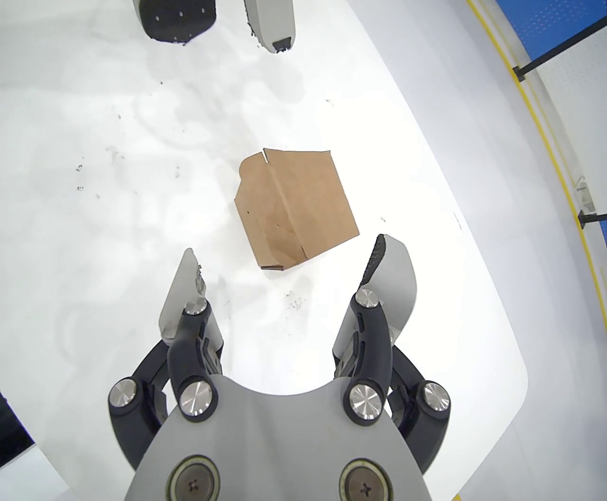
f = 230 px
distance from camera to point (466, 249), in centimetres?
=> about 35.8 cm
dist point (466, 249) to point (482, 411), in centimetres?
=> about 26.6 cm
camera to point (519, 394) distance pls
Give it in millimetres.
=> about 367 mm
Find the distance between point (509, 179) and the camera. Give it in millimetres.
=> about 1531 mm
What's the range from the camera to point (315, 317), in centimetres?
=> about 27.2 cm
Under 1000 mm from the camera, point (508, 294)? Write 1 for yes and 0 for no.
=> 0
